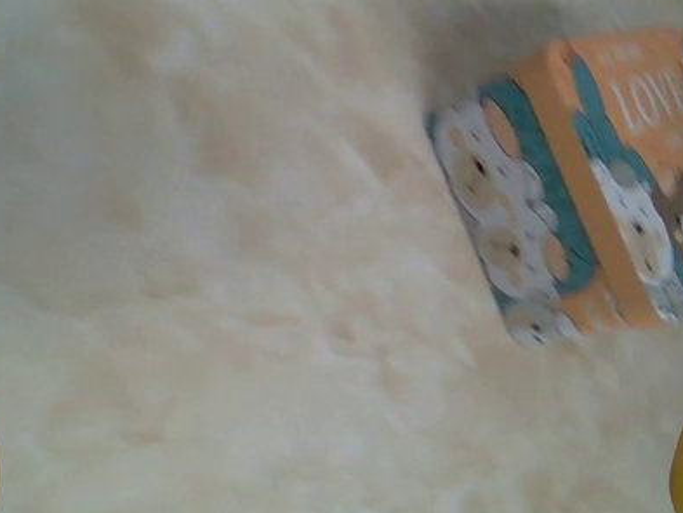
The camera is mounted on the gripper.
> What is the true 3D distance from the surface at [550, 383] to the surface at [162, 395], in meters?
0.204 m
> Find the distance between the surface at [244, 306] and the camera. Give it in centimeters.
24.1 cm
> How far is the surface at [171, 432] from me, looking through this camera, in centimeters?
21.3 cm
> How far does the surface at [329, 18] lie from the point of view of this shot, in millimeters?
308 mm
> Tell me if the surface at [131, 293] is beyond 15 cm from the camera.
Yes
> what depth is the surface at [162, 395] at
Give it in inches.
8.4 in
